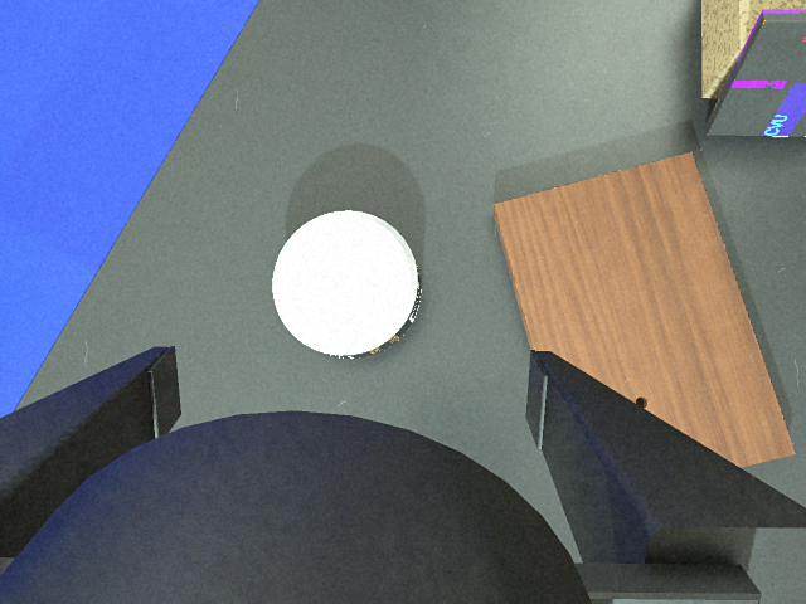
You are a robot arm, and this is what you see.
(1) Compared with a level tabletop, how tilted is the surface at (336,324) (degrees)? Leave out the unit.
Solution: 0
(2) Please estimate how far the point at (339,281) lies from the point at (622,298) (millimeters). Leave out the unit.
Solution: 163
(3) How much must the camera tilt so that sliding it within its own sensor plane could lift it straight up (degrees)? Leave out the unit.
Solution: 79
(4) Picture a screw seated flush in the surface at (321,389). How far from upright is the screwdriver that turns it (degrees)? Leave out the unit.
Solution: 0
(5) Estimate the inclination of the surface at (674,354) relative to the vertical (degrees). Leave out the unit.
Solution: 90
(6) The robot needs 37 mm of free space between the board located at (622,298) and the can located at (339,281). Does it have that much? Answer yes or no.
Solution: yes
